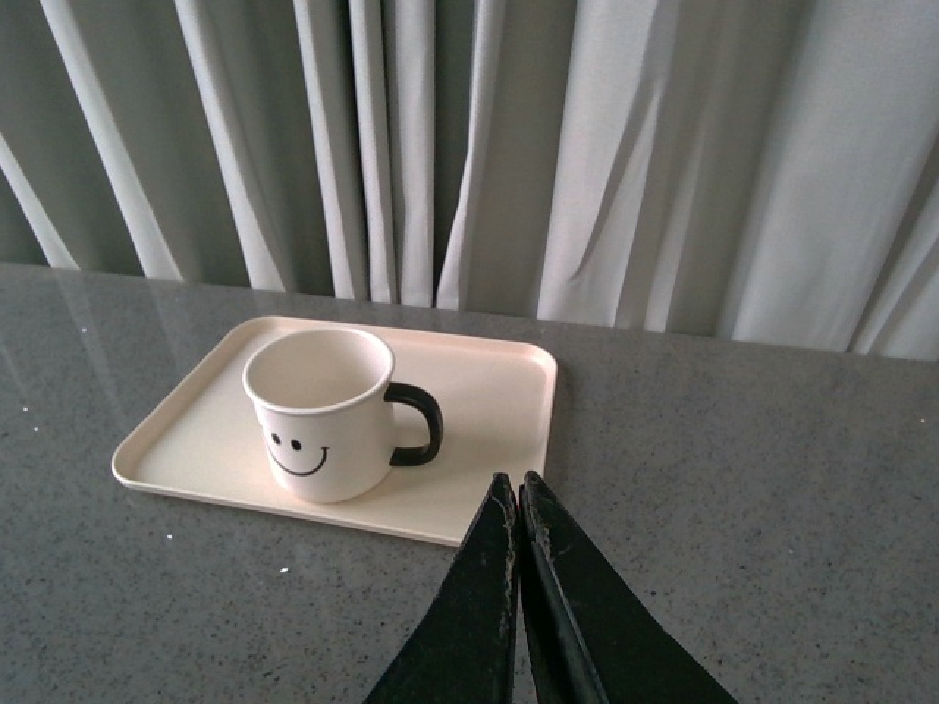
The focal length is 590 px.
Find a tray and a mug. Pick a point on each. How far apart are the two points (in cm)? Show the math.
Tray: at (197, 448), depth ≈ 43.7 cm
Mug: at (320, 387), depth ≈ 43.3 cm
Offset in the image plane ≈ 10.5 cm
Depth offset = 43.7 - 43.3 = 0.4 cm
Straight-line distance = sqrt(offset in the image plane^2 + depth offset^2) = sqrt(10.5^2 + 0.4^2) = 10.5 cm
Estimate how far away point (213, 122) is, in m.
0.535
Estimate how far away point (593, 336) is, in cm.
57.2
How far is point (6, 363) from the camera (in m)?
0.533
